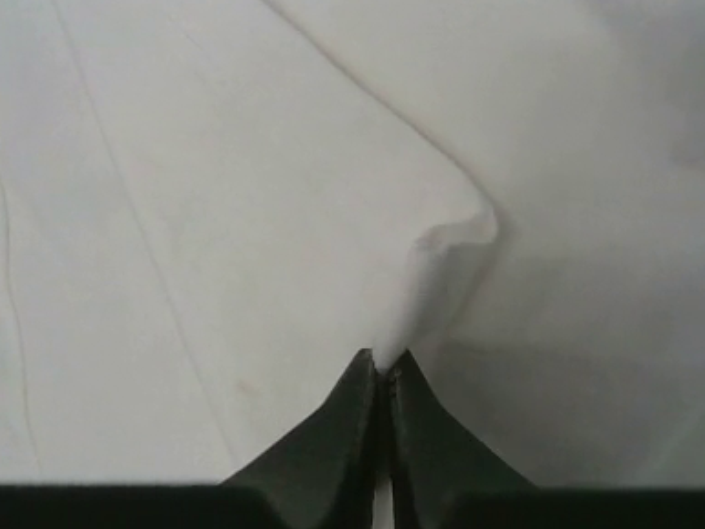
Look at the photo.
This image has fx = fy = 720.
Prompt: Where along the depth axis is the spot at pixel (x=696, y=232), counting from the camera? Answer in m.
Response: 0.122 m.

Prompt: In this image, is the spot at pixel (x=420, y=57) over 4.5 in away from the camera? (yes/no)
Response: Yes.

